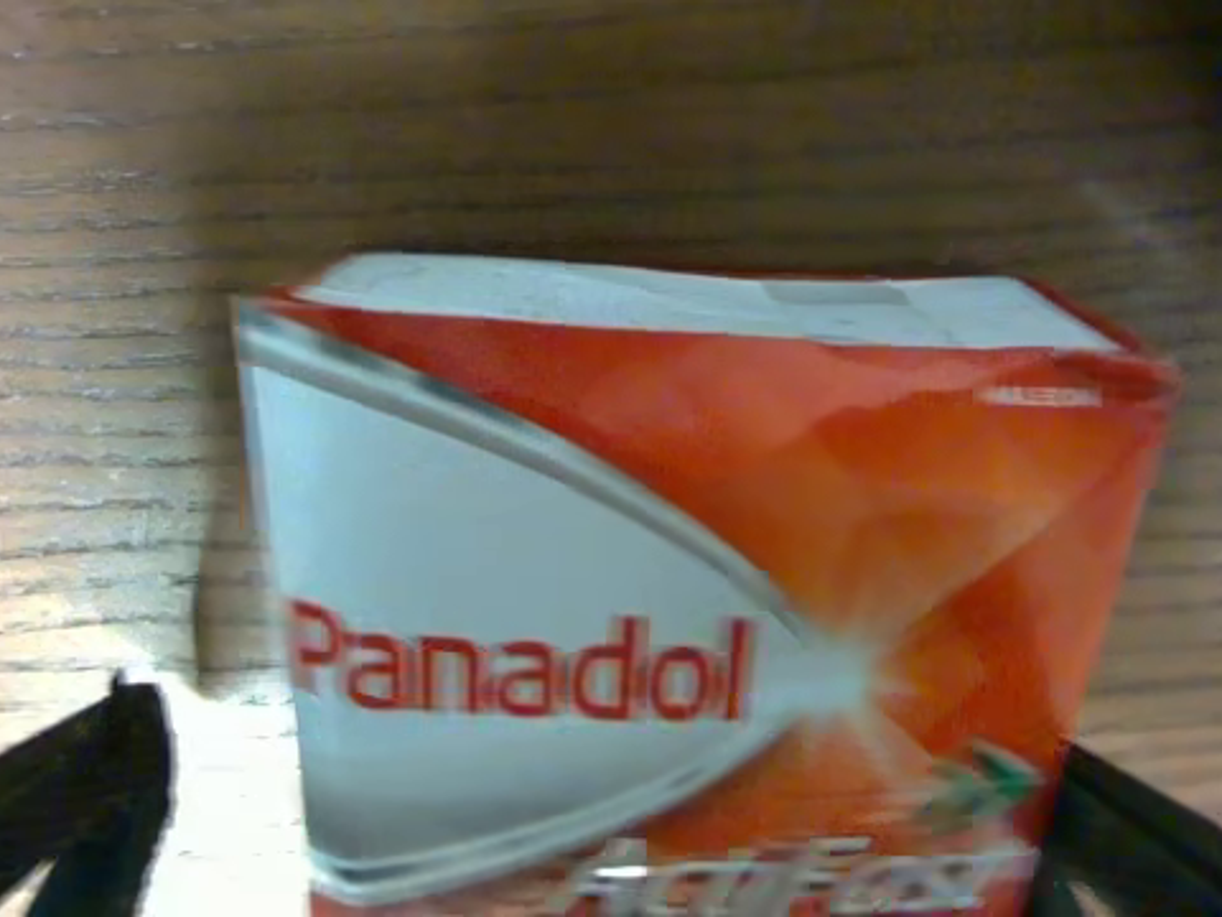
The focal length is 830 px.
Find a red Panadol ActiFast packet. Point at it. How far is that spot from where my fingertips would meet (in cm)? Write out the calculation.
Where the fingertips would meet: pixel (556, 758), depth ≈ 9.5 cm
Red Panadol ActiFast packet: pixel (698, 520), depth ≈ 6.2 cm
Forward = object depth - fingertip depth = 6.2 - 9.5 = -3.3 cm
Right of the fingertips ≈ 1.1 cm
Down from the fingertips ≈ -3.0 cm
Straight-line distance = √(forward² + right² + down²) = √((-3.3)² + 1.1² + (-3.0)²) = 4.6 cm
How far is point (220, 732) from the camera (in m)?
0.108
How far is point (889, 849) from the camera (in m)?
0.070
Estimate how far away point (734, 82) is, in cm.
8.3
